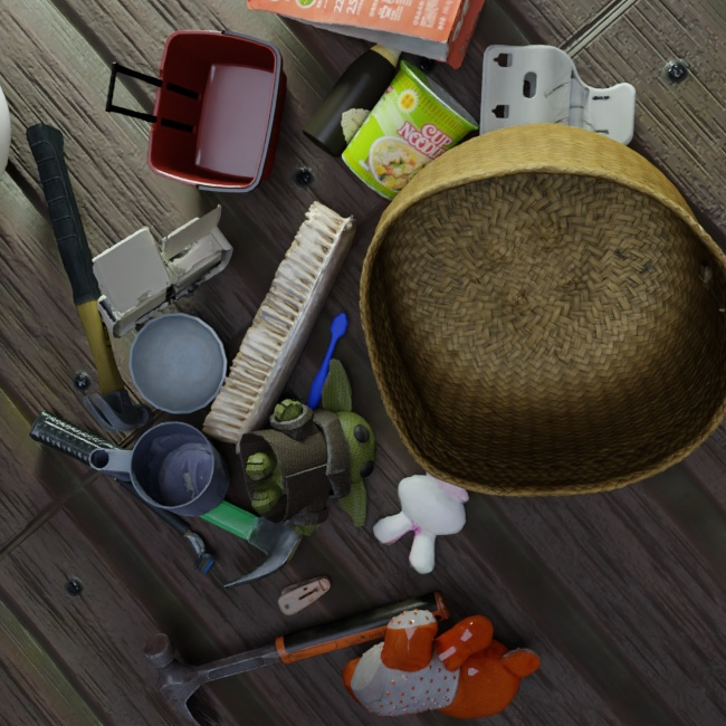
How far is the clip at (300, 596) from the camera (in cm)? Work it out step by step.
Edge pixels: (278, 606), (330, 580)
True size parallel to the image plane ≈ 6.1 cm
Size in the image = √((330 - 278)² + (606 - 580)²) = 58 px
Focal length ≈ 1020 px
Distance = focal length × true size / size in the image = 1020 × 6.1 / 58 = 107.3 cm
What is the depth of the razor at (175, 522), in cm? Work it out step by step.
Edge pixels: (125, 481), (208, 572)
True size parallel to the image plane ≈ 13.5 cm
Size in the image = √((208 - 125)² + (572 - 481)²) = 123 px
Distance = focal length × true size / size in the image = 1020 × 13.5 / 123 = 112.0 cm
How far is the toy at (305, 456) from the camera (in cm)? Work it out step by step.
Edge pixels: (333, 358), (303, 533)
True size parallel to the image plane ≈ 17.5 cm
Size in the image = √((333 - 303)² + (533 - 358)²) = 178 px
Distance = focal length × true size / size in the image = 1020 × 17.5 / 178 = 100.3 cm
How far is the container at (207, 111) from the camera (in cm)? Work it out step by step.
Edge pixels: (105, 106), (284, 106)
True size parallel to the image plane ≈ 16.9 cm
Size in the image = 284 - 105 = 179 px
Distance = focal length × true size / size in the image = 1020 × 16.9 / 179 = 96.3 cm
